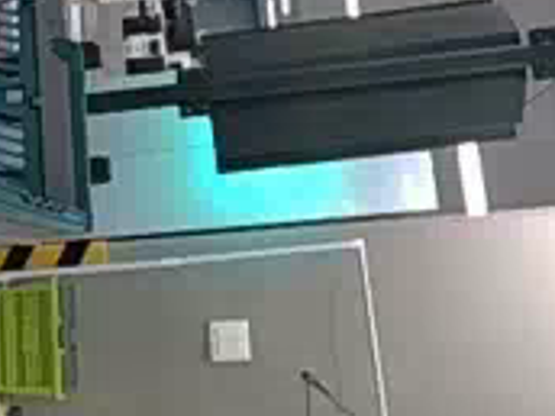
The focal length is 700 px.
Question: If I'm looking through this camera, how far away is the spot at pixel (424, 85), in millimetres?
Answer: About 1658 millimetres from the camera.

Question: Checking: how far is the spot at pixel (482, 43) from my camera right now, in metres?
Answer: Roughly 1.644 metres.

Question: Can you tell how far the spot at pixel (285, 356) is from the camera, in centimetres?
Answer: Its depth is about 228.1 centimetres.

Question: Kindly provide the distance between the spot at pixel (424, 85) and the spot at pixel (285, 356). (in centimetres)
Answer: About 101.5 centimetres, straight-line.

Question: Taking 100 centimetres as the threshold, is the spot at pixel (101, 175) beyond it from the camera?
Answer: Yes

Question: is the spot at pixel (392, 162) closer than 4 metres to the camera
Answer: Yes

